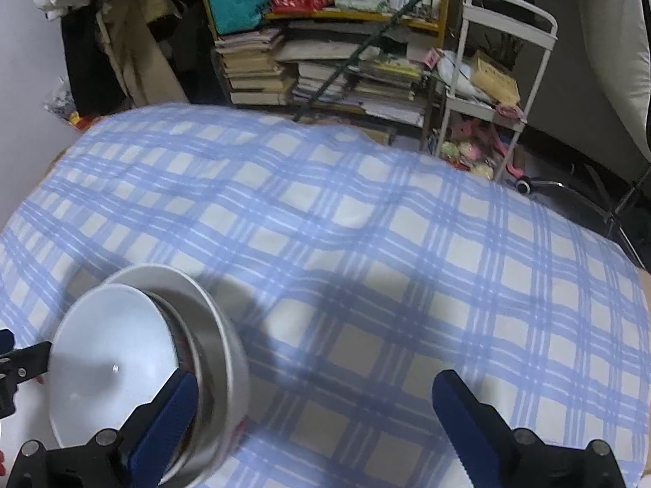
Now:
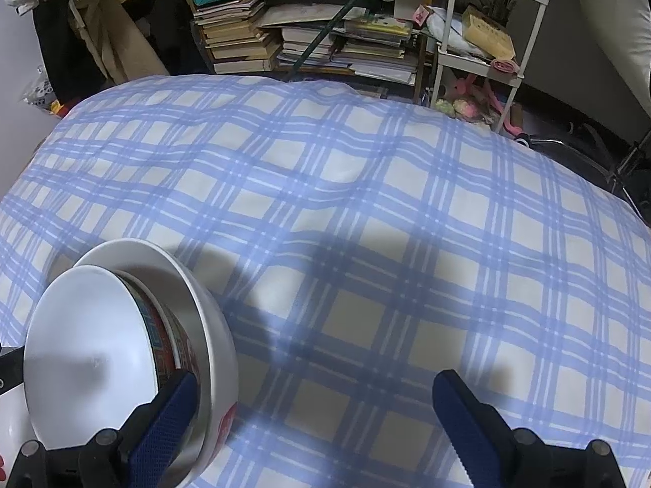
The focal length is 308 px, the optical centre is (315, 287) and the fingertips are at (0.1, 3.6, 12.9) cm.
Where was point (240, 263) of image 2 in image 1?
[256, 295]
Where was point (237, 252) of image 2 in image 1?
[254, 284]
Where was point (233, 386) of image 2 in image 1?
[244, 403]
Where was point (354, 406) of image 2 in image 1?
[352, 427]
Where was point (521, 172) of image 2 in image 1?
[515, 220]
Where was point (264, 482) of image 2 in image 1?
out of view
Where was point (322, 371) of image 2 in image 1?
[326, 394]
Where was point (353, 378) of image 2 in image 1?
[353, 402]
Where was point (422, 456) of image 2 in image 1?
[411, 474]
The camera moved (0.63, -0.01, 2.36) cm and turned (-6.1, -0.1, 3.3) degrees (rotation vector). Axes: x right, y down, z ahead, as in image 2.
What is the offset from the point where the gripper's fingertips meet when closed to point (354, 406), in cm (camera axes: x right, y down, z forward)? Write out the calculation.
In image 1: (352, 427)
Lens distortion: too large to triangulate
Depth by eye ≈ 15.7 cm
Right of the camera ≈ 2.1 cm
Down from the camera ≈ 6.5 cm
Offset = (right, down, depth) - fingertips = (2.1, 6.5, 15.7) - (0.1, 3.6, 12.9) = (2.0, 2.9, 2.8) cm
Between the fingers? no
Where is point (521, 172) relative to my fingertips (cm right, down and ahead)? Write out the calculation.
In image 1: (515, 220)
Lens distortion: too large to triangulate
Depth by eye ≈ 20.6 cm
Right of the camera ≈ 17.5 cm
Down from the camera ≈ -9.7 cm
Offset = (right, down, depth) - fingertips = (17.5, -9.7, 20.6) - (0.1, 3.6, 12.9) = (17.4, -13.3, 7.7) cm
Between the fingers? no
